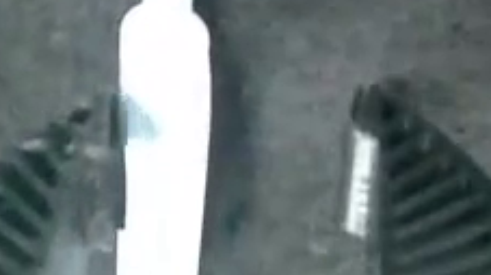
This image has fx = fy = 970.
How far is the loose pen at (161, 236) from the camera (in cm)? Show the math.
Real span ≈ 1.2 cm
Edges: (117, 235), (202, 237)
Apparent span = √((202 - 117)² + (237 - 235)²) = 85 px
Depth = focal length · real span / apparent span = 970 · 1.2 / 85 = 13.7 cm
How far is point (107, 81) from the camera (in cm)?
13.0
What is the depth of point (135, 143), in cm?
12.9
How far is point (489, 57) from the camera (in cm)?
12.4
